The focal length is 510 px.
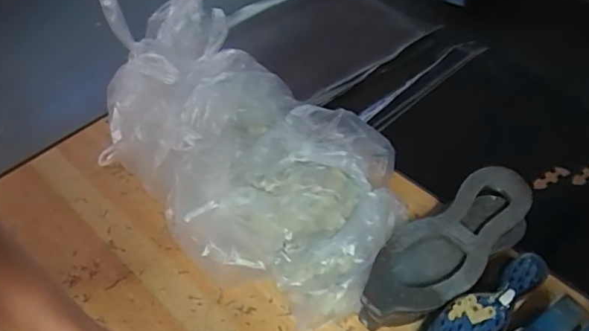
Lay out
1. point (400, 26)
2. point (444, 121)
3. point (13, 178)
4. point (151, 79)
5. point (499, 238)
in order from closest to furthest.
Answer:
point (499, 238), point (151, 79), point (13, 178), point (444, 121), point (400, 26)

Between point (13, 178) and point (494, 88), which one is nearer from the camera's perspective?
point (13, 178)

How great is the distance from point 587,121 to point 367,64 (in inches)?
26.48

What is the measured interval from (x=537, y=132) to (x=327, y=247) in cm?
115.7

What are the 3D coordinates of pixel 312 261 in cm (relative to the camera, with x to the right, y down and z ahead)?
(2.3, 12.7, 67.1)

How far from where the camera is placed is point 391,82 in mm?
1696

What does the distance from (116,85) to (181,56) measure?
0.354 feet

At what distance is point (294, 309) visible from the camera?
66.5 cm

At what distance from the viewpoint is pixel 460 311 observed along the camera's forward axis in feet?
1.878

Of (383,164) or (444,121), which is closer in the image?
(383,164)

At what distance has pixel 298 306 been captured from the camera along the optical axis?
0.665 meters

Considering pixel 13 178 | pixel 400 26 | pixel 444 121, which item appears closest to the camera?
pixel 13 178

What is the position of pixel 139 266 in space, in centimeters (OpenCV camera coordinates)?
(-21.8, 14.2, 70.6)

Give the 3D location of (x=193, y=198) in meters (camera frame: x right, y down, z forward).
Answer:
(-0.132, 0.043, 0.658)

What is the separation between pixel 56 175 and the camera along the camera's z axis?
808mm

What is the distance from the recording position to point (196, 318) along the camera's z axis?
0.663 m

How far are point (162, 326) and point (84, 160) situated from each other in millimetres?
329

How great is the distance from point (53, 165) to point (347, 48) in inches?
43.05

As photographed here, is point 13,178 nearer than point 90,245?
No

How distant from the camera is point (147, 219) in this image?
0.755 metres

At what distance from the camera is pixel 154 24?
0.868 metres

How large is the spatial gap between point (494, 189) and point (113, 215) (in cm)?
54.9

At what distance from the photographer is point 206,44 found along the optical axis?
2.718ft
